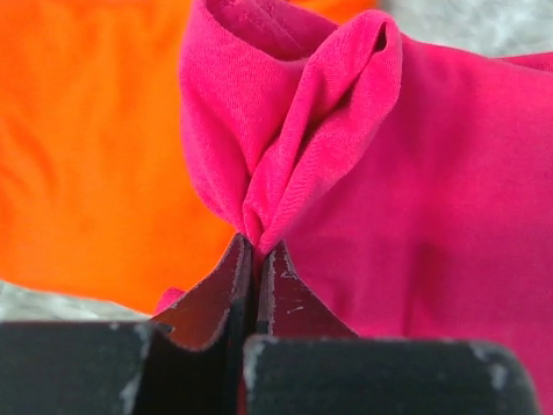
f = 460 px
What's the 3D distance the surface at (260, 166) to the orange t-shirt at (64, 120), in inches? Leave out the unit. Answer: 8.3
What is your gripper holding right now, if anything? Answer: Bright pink fabric
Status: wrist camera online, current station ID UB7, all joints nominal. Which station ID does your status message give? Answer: UB7
Can you see whether the surface at (57, 140) or the surface at (451, 84) is farther from the camera? Answer: surface at (57, 140)
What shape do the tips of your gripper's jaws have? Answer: They taper to a narrow point where they meet.
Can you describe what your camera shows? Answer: My dark gripper is pinching a bunched-up piece of bright pink fabric, with more pink fabric on the right, orange fabric on the left, and a pale grey surface behind them.
